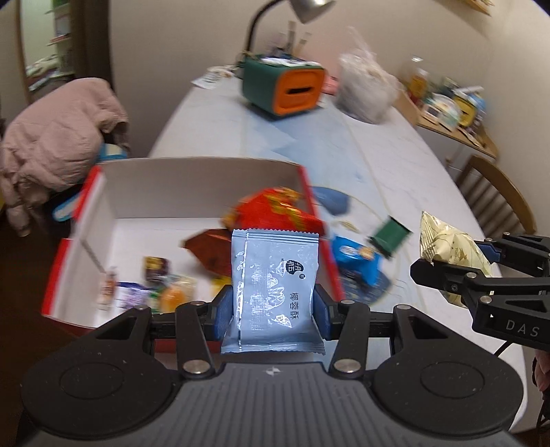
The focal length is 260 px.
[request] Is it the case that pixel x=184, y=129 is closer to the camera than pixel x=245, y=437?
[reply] No.
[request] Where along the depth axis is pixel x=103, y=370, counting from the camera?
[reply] 50 millimeters.
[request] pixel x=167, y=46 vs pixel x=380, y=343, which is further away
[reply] Pixel x=167, y=46.
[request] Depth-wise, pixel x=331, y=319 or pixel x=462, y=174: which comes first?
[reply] Pixel x=331, y=319.
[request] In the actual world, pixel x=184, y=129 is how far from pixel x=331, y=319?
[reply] 554 millimeters.
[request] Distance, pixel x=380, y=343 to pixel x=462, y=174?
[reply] 992 millimeters.
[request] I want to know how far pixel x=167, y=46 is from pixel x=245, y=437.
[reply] 1195 millimeters.
